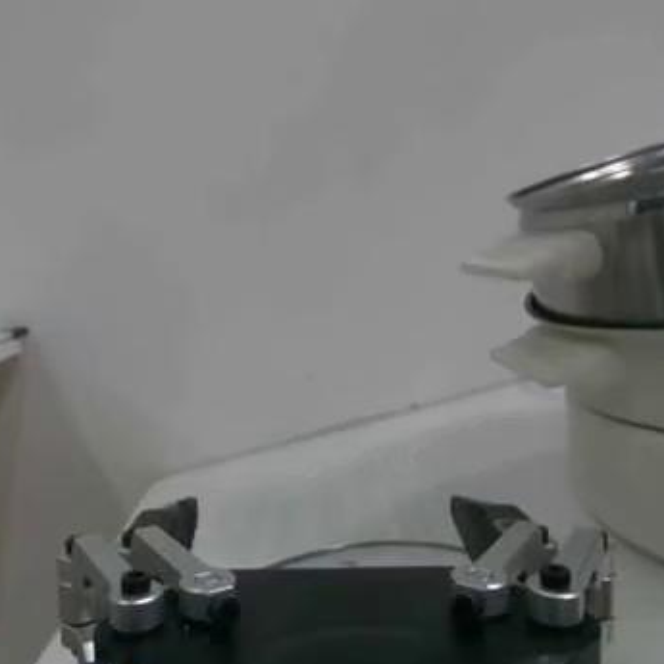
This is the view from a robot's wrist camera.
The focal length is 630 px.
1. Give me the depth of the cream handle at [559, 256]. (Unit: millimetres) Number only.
310
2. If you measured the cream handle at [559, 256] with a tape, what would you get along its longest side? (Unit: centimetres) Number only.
7.3
